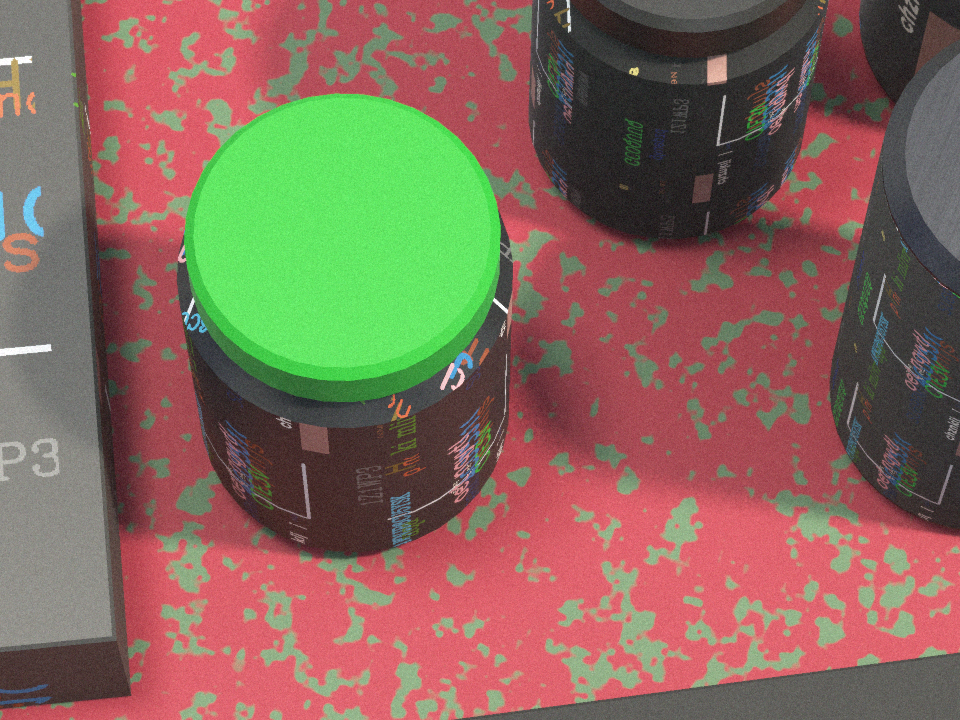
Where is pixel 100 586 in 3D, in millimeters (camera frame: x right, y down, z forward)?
(-79, 47, 775)

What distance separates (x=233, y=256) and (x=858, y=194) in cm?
17.8

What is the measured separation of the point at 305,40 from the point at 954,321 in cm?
20.6

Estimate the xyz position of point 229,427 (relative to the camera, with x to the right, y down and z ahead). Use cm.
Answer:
(-5.2, 1.4, 77.3)

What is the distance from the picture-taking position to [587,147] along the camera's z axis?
81.5cm

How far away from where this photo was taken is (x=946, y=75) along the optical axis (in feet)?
2.391

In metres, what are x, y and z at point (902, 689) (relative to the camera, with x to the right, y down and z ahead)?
(0.087, 0.068, 0.771)

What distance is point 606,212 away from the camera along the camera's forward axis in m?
0.838

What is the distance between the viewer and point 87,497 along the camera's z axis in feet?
2.569

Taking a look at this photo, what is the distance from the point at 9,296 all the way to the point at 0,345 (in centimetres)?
1.2

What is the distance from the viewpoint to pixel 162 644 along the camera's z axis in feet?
2.661

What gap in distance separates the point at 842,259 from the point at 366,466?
0.140m

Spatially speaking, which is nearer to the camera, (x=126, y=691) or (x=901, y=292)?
(x=901, y=292)

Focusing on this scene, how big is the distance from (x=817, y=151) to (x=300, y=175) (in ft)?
0.524

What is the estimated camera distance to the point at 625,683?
80.8 centimetres

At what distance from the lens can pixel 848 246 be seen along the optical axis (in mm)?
849

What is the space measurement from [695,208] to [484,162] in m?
0.056

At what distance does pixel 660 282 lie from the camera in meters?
0.845

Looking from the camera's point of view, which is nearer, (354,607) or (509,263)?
(509,263)

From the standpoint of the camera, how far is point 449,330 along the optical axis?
0.734 m
